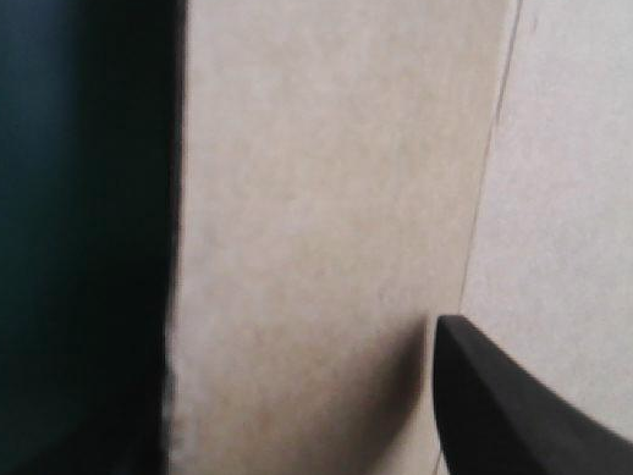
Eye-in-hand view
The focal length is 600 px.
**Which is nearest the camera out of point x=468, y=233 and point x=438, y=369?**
Point x=438, y=369

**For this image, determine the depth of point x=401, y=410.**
~4.9 inches

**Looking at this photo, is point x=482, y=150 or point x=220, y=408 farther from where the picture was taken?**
Point x=482, y=150

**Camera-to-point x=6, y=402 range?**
~4.4 inches

